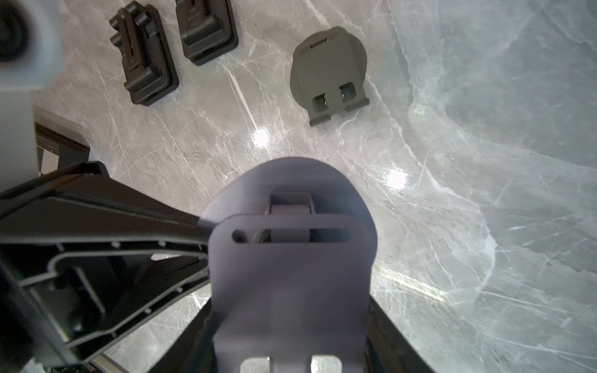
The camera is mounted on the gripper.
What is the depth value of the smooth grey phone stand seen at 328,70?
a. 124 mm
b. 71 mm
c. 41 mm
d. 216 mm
d. 216 mm
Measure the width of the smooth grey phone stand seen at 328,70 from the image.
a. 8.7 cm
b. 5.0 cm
a. 8.7 cm
